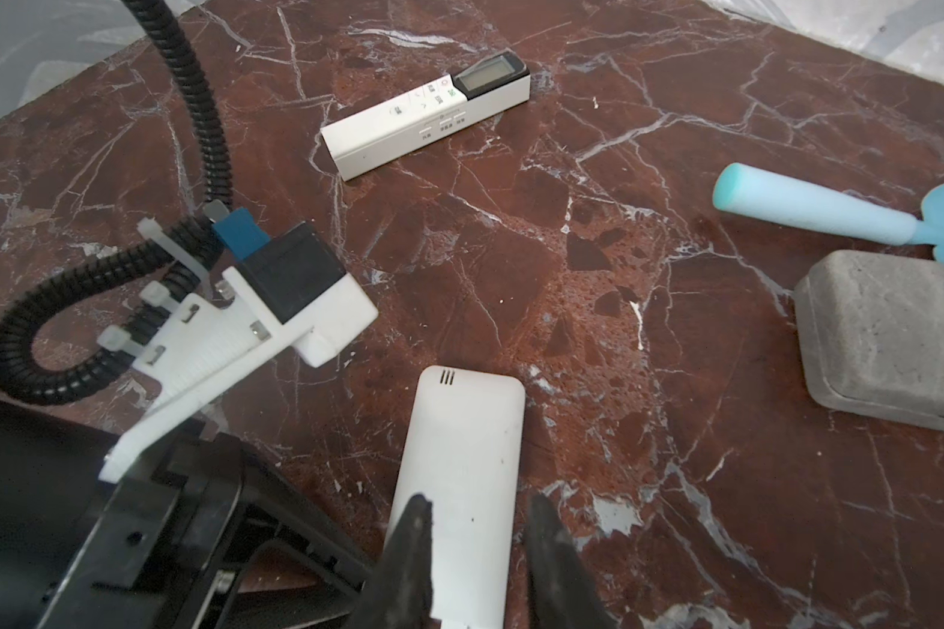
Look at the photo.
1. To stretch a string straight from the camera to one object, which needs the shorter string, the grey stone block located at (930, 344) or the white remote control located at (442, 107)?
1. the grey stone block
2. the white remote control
1.
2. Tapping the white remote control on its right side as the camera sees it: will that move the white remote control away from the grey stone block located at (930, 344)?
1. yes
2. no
1.
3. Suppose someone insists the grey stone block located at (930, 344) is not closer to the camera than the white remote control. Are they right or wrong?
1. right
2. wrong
2.
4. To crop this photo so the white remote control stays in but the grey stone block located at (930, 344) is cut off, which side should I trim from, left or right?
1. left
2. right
2.
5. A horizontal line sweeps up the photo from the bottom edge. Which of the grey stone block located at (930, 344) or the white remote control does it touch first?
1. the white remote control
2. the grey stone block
2.
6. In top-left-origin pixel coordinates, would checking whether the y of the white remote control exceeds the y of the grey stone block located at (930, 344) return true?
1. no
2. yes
1.
